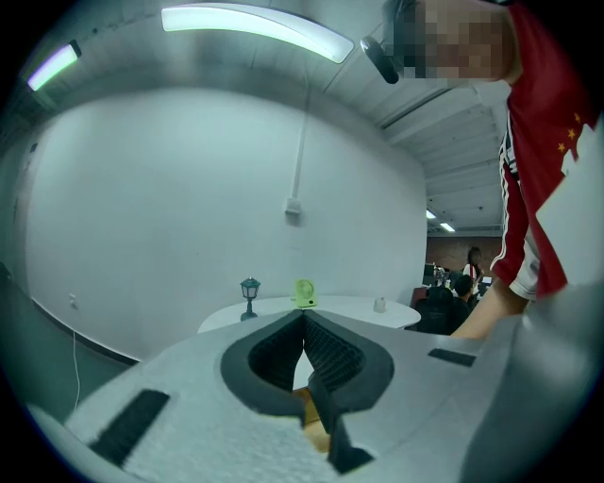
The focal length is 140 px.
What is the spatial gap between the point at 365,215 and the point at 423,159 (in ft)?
6.082

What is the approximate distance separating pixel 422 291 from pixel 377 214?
1.369 meters

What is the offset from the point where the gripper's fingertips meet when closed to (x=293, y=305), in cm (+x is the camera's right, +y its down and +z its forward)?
(-5.7, 31.9, 66.4)

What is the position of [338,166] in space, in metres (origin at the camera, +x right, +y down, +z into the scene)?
(0.297, -0.615, 1.085)

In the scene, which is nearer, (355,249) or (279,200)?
(279,200)

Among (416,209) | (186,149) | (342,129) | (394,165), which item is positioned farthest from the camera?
(416,209)

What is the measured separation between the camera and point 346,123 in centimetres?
114.9

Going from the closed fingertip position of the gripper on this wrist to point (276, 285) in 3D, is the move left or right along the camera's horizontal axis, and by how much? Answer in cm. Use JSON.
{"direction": "left", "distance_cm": 17.2}

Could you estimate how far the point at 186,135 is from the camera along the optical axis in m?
0.644

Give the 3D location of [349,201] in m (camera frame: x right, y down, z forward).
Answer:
(0.389, -0.323, 1.121)

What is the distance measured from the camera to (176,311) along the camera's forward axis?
634 mm

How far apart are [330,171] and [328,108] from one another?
28.35 inches

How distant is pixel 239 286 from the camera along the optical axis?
2.605 ft

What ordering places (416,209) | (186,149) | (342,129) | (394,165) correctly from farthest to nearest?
(416,209) > (394,165) > (342,129) > (186,149)

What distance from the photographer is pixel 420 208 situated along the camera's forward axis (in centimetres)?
165.2

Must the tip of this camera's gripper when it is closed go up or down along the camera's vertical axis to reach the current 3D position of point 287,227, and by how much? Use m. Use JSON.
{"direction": "up", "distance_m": 0.136}

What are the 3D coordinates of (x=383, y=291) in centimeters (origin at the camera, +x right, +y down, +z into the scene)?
(83.1, 52.0, 130.0)

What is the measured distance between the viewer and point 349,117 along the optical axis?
3.839ft

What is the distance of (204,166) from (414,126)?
1939mm

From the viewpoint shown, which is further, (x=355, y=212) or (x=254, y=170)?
(x=355, y=212)

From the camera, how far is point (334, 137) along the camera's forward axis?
42.52 inches

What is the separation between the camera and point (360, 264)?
116.5cm

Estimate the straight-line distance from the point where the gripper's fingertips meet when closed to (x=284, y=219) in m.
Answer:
0.836

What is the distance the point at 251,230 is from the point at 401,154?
2.096 meters

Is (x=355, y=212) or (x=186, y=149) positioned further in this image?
(x=355, y=212)

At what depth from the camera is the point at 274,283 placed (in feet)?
2.889

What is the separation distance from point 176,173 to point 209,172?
0.712 feet
